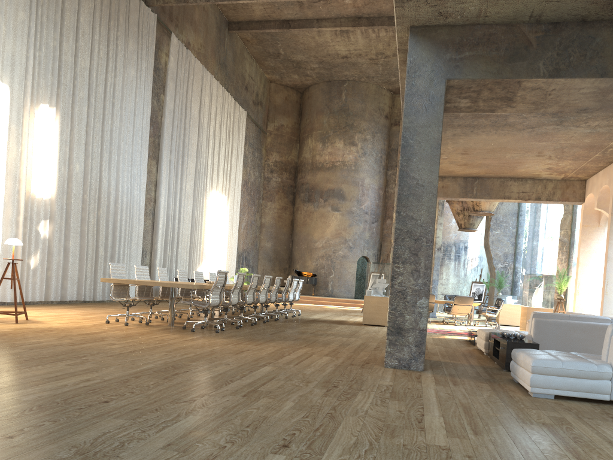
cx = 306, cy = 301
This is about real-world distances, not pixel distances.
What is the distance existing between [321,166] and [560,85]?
22392mm

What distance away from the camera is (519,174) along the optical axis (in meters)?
12.5

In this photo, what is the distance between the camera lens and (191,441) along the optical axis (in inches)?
111

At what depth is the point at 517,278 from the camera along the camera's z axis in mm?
25678

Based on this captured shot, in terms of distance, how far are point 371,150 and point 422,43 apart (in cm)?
2236

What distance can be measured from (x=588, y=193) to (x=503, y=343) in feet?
25.5

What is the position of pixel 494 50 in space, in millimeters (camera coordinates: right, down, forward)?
(2049, -2726, 5726)

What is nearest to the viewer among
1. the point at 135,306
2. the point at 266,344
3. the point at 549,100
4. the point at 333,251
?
the point at 549,100

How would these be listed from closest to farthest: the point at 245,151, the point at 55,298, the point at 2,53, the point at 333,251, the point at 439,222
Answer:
the point at 2,53 → the point at 55,298 → the point at 439,222 → the point at 245,151 → the point at 333,251

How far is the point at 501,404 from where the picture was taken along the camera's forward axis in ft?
14.3

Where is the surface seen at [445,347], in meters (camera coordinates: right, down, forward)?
(2.35, 0.77, 8.87)

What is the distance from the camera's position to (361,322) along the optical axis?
13810 mm

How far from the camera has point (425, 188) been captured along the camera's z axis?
5.90 meters

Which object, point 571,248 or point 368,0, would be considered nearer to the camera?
point 368,0

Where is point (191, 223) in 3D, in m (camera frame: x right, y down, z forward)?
(-4.26, -2.90, 19.54)

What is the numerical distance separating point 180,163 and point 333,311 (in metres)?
7.44

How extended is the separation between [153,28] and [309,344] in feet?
41.8

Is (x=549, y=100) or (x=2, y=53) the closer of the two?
(x=549, y=100)

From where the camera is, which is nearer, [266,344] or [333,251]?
[266,344]

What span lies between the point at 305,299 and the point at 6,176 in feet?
53.2

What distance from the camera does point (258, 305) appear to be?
1976cm

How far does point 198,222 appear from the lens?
2007 cm

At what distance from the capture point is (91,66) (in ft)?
42.9
